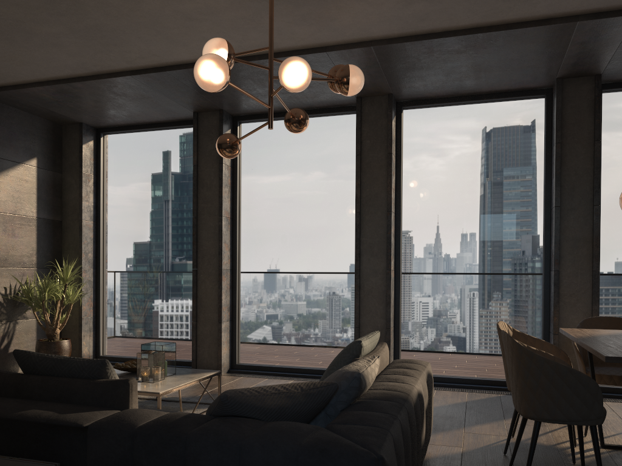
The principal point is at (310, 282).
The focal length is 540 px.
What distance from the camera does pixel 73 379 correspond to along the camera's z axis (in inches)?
91.4

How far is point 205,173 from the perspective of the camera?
6147mm

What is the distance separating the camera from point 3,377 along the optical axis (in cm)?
243

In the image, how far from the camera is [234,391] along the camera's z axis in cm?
203

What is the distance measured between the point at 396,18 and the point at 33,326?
204 inches

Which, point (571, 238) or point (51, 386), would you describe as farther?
point (571, 238)

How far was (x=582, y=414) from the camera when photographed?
270 cm

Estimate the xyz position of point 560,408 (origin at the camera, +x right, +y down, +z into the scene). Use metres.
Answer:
(1.27, 0.64, 2.72)

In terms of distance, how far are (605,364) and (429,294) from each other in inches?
75.9

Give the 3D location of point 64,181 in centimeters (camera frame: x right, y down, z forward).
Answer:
(-310, -127, 674)

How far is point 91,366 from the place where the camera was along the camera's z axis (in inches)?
91.5

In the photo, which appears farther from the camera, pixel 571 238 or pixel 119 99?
pixel 119 99

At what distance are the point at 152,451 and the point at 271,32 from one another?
8.62 ft

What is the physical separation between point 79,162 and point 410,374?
5.37 meters

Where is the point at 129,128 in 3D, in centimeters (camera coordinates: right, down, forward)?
(-227, -192, 671)

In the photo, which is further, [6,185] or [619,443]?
[6,185]

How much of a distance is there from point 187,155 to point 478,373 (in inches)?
165

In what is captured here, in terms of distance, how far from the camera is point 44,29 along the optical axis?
4.21m

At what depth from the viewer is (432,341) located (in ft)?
18.6

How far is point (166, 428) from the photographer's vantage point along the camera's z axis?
193 centimetres

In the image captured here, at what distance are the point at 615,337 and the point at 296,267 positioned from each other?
3513 millimetres

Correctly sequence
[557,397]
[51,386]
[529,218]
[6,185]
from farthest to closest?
1. [6,185]
2. [529,218]
3. [557,397]
4. [51,386]

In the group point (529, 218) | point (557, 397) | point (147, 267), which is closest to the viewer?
point (557, 397)
